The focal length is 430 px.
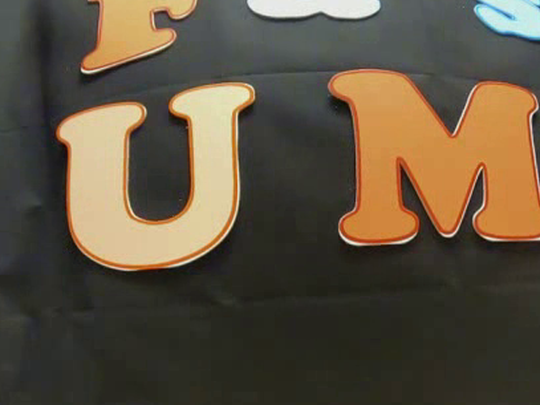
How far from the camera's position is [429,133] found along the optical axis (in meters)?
0.626

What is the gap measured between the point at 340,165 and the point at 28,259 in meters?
0.518

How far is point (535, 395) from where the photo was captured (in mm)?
533

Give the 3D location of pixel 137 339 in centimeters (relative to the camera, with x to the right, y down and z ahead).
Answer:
(-20.3, 22.2, 58.3)

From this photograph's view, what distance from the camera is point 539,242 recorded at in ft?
1.936

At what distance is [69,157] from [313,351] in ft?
1.725

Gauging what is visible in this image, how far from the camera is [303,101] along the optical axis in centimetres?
64.7

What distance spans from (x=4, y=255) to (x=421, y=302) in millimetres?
665

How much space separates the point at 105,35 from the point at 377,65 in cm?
49.5

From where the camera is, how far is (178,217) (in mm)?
612

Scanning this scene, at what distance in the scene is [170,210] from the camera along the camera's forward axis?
0.617 metres

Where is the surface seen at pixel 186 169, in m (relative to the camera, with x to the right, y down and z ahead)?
(-0.124, -0.060, 0.631)

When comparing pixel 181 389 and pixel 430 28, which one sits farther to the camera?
pixel 430 28

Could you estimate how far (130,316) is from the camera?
59.0 centimetres

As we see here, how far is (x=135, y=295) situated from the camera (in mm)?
597

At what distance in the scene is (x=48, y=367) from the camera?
574 millimetres

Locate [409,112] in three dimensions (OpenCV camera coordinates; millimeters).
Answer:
(211, -171, 634)

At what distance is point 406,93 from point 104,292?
23.01 inches

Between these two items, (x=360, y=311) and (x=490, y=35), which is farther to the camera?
(x=490, y=35)

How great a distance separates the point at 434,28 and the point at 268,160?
425 mm
